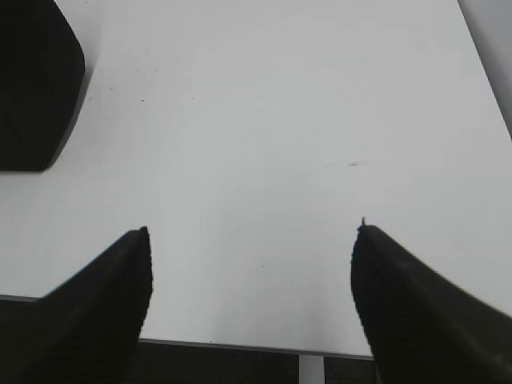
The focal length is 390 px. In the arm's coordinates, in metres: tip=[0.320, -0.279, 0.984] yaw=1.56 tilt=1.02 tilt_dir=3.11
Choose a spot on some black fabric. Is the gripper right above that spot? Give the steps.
Black fabric: pixel (42, 62)
Spot straight below the gripper: (239, 366)
Error right in the image: about -0.177 m
Error up in the image: about 0.234 m
Image right, in the arm's axes = (cos(yaw), sin(yaw)) = (cos(1.56), sin(1.56)) = (0.011, 1.000)
Image up, in the arm's axes = (-sin(yaw), cos(yaw)) = (-1.000, 0.011)
Move = error right * image right + error up * image up = -0.177 * (0.011, 1.000) + 0.234 * (-1.000, 0.011) = (-0.236, -0.174) m
New position = tip + move = (0.320, -0.279) + (-0.236, -0.174) = (0.084, -0.453) m
Length of the move = sqrt((-0.236)^2 + (-0.174)^2) = 0.293 m
Lined up (within 0.02 m)? 0.293 >= 0.02, so no
